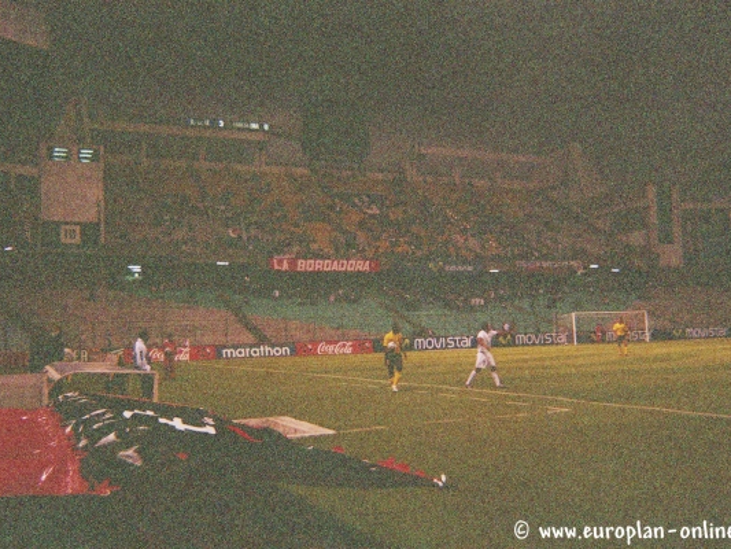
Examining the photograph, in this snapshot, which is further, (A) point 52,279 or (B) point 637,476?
(A) point 52,279

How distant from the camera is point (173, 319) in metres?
39.2

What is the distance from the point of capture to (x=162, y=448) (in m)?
4.35

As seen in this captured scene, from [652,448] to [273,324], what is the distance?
34.4 metres

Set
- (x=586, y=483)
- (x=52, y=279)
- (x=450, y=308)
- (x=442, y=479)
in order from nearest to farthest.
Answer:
(x=442, y=479)
(x=586, y=483)
(x=52, y=279)
(x=450, y=308)

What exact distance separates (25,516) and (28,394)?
227 inches

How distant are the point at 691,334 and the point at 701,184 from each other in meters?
18.7

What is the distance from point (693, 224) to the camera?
63.0 metres

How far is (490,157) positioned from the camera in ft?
192

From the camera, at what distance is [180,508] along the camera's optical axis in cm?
370

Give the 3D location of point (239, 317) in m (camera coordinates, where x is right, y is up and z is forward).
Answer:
(-8.20, -2.80, 41.76)

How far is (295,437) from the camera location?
10900 millimetres

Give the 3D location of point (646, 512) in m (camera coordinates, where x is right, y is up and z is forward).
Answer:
(2.69, -2.27, 6.14)

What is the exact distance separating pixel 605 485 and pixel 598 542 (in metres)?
1.96

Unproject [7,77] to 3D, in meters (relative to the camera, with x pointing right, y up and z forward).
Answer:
(-6.16, 3.39, 11.07)

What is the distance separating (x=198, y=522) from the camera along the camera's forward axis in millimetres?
3636

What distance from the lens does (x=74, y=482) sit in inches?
160

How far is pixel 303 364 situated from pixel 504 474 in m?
24.4

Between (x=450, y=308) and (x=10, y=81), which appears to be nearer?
(x=10, y=81)

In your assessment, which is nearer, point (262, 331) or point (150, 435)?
point (150, 435)

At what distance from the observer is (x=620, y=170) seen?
63097 millimetres

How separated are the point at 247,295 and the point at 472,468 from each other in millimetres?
37616

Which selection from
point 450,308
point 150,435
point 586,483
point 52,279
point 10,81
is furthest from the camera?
point 450,308
